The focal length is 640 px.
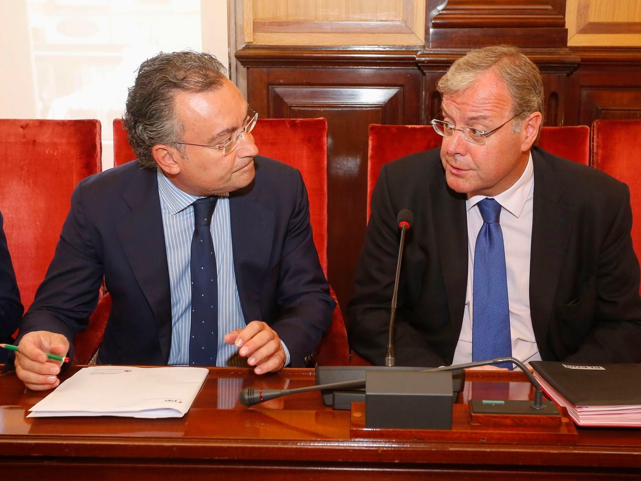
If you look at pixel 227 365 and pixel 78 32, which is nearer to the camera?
pixel 227 365

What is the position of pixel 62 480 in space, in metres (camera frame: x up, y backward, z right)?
(-0.37, -0.98, -0.39)

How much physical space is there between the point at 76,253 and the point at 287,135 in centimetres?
80

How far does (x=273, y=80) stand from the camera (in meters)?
2.45

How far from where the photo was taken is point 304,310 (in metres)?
1.63

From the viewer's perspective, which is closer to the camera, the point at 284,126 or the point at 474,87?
the point at 474,87

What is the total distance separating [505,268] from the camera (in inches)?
65.3

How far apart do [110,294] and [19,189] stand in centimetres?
72

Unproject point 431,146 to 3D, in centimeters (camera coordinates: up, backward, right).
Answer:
(31, -208, 36)

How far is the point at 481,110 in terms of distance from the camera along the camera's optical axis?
62.5 inches

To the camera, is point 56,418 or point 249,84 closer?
point 56,418

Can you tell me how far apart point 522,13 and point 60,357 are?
196 centimetres

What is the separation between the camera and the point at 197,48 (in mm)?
2734

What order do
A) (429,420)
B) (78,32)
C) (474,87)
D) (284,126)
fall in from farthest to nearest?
(78,32), (284,126), (474,87), (429,420)

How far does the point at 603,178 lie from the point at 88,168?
162 cm

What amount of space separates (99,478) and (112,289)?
745mm

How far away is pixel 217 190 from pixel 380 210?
1.51 feet

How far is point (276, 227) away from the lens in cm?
170

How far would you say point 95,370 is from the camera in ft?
4.11

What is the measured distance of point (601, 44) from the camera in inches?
94.4

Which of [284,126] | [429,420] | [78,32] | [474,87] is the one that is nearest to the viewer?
[429,420]

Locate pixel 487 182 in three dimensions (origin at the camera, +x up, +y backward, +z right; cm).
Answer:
(15, -164, 43)

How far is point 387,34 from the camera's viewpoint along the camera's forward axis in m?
2.40
